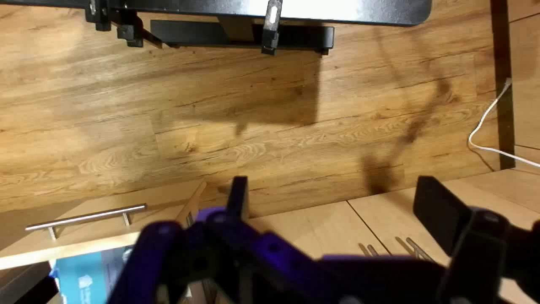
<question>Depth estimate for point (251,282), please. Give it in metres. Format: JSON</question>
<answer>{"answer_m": 0.097}</answer>
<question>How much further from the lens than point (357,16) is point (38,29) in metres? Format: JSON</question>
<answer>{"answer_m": 0.601}</answer>
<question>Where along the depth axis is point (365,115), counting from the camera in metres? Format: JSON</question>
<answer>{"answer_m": 1.224}</answer>
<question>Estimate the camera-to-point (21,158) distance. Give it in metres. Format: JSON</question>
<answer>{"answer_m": 1.129}</answer>
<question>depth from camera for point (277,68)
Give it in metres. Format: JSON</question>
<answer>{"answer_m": 1.161}</answer>
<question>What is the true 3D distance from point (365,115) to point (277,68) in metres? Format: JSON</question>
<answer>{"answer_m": 0.395}</answer>
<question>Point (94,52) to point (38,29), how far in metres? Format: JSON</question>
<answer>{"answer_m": 0.193}</answer>
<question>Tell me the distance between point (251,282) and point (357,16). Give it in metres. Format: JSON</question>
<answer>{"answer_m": 0.455}</answer>
